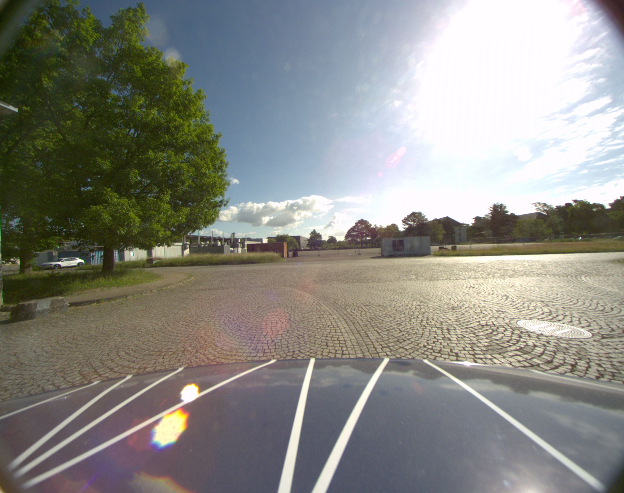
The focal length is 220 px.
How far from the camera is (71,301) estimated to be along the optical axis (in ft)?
23.9

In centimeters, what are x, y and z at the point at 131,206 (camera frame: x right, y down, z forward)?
(-737, -172, 888)

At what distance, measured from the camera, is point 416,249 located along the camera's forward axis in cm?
2960

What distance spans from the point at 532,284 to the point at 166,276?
18852 millimetres

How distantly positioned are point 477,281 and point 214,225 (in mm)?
16458

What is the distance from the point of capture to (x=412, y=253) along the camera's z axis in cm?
2958

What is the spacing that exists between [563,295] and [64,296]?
15434mm

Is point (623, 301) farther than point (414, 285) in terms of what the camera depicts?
No

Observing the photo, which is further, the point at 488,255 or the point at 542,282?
the point at 488,255

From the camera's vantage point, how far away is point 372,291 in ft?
24.4

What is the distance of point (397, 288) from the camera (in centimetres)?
779

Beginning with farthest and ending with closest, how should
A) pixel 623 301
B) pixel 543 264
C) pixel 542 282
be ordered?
1. pixel 543 264
2. pixel 542 282
3. pixel 623 301

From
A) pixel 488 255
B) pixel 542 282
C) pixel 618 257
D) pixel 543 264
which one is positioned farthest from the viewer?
pixel 488 255

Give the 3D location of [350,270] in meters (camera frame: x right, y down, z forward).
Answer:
(2.32, 1.37, 13.80)

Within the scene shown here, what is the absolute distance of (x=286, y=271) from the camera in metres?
16.0

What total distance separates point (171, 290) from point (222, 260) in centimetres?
1916

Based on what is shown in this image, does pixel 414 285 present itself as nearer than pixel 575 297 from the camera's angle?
No

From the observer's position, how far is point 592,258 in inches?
612

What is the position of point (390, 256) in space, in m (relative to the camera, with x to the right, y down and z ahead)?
(10.01, 0.94, 28.21)

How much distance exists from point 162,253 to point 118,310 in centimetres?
5384

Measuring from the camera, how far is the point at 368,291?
740cm

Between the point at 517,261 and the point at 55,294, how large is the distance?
78.6 feet

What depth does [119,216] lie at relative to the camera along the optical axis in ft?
30.1
